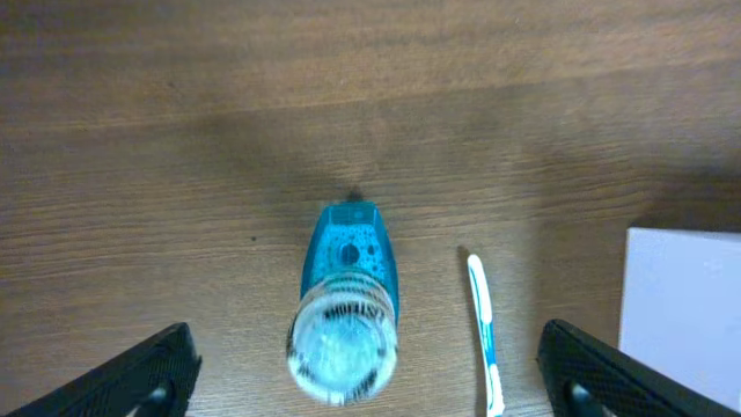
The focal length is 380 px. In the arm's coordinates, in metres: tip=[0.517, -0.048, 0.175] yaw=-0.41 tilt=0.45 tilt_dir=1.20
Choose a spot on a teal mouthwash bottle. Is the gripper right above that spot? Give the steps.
Teal mouthwash bottle: pixel (349, 302)
Going straight down, the gripper lands at: (368, 335)
Offset right in the picture ≈ -0.006 m
Offset up in the picture ≈ 0.008 m
Picture right, in the arm's axes = (cos(yaw), sin(yaw)) = (cos(-0.41), sin(-0.41)) = (0.917, -0.399)
Picture up, in the arm's axes = (-sin(yaw), cos(yaw)) = (0.399, 0.917)
Move = offset right · picture right + offset up · picture up = -0.006 · (0.917, -0.399) + 0.008 · (0.399, 0.917) = (-0.002, 0.010) m
Target = tip + move = (0.517, -0.048) + (-0.002, 0.010) = (0.515, -0.038) m
Length of the move = √((-0.002)² + 0.010²) = 0.010 m
Lined up (within 0.02 m)? 0.010 < 0.02, so yes
